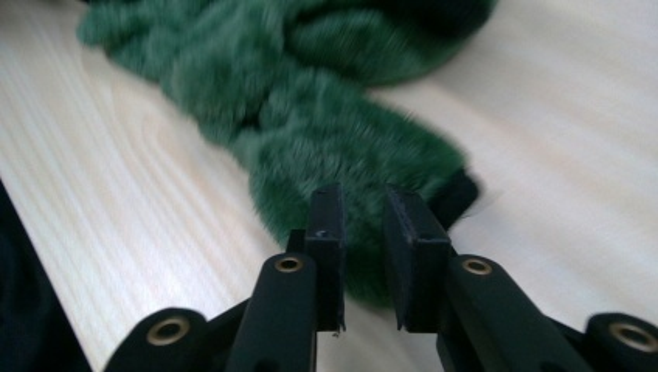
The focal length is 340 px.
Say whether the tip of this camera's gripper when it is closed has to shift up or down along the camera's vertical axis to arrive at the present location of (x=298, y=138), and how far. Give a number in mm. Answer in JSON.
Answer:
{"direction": "up", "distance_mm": 23}

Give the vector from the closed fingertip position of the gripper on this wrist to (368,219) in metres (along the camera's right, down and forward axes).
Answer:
(0.003, 0.004, -0.010)

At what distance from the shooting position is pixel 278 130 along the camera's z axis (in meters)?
0.124

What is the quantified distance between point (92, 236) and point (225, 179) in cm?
6.0

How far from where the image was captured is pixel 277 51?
5.64 inches

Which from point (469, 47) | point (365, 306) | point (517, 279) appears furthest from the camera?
point (469, 47)

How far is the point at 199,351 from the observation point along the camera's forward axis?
55 mm

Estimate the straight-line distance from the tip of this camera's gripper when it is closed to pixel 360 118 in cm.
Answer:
3.0

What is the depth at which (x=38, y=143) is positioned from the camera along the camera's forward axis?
171 millimetres

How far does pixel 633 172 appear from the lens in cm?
13.3

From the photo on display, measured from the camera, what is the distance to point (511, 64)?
166 millimetres

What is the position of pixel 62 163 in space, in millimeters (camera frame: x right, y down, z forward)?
(-130, -11, 163)

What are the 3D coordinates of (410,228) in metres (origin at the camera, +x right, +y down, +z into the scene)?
(0.018, 0.010, 0.076)

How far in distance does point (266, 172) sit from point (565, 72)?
5.95 inches

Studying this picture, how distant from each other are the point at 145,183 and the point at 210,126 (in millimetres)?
40

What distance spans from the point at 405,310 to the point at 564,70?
15.3cm

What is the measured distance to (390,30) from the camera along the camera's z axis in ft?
0.510

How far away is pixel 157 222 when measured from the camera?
142mm

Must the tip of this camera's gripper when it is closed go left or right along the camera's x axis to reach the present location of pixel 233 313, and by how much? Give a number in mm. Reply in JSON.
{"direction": "left", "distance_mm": 28}

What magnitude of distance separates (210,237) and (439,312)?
0.315ft

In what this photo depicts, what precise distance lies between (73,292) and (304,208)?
10.2 centimetres

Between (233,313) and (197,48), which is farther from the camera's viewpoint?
(197,48)

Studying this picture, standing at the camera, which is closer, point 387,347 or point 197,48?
point 387,347

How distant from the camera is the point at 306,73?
141 mm

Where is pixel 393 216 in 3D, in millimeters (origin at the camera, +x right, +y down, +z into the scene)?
(17, 8, 87)

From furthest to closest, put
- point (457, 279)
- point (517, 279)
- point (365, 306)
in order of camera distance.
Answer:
point (517, 279) > point (365, 306) > point (457, 279)

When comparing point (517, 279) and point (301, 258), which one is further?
point (517, 279)
